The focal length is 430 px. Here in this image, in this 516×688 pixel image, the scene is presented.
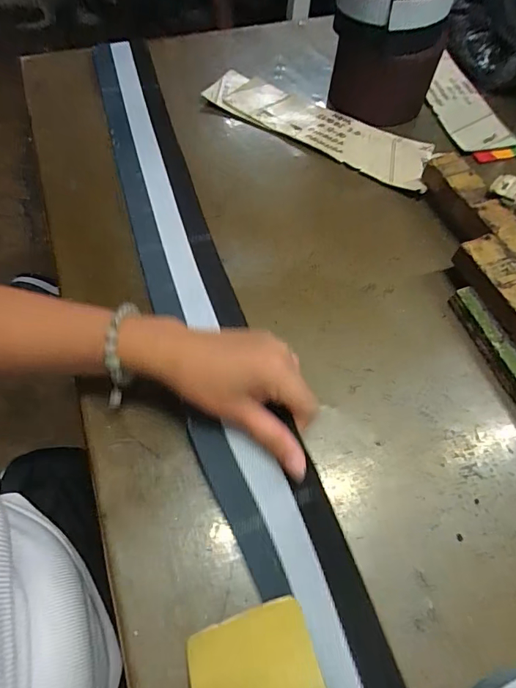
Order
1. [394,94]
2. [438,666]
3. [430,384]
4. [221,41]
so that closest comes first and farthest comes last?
1. [438,666]
2. [430,384]
3. [394,94]
4. [221,41]

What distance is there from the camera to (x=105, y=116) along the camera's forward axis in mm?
560

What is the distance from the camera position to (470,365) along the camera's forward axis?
382mm

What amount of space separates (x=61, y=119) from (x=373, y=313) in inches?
19.68

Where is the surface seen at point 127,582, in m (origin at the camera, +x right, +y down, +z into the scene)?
(-0.087, 0.159, 0.283)

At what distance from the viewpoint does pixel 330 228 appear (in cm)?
46.4

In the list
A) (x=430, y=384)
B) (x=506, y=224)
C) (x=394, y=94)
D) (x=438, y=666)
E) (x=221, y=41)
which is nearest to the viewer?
(x=438, y=666)

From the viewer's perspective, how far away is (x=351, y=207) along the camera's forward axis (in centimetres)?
48.5

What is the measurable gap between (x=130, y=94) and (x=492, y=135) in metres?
0.483

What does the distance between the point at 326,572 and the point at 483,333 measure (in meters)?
0.247

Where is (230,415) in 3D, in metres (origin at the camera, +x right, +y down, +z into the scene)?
(-0.019, 0.049, 0.290)

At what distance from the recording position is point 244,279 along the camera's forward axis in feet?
1.427

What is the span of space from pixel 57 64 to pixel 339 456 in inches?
25.36

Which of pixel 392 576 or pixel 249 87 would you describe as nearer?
pixel 392 576

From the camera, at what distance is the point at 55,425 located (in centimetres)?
50.3

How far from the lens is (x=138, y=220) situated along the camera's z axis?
472 millimetres

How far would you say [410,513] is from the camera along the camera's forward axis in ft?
1.033

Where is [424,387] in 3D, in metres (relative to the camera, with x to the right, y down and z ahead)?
(0.144, 0.038, 0.371)

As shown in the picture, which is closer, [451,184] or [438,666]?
[438,666]

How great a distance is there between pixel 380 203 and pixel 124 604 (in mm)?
445

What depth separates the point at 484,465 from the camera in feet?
1.103

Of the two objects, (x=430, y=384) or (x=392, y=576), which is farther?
(x=430, y=384)

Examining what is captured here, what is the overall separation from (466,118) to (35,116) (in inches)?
22.62
